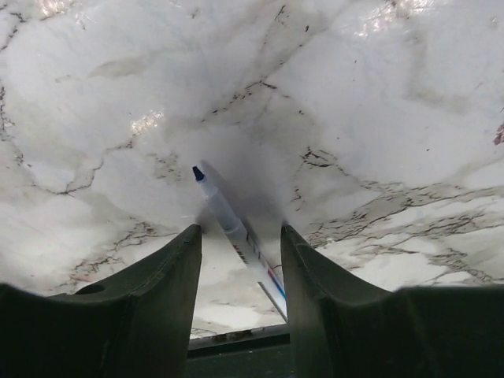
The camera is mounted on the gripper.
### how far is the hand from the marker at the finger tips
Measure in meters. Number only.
0.012

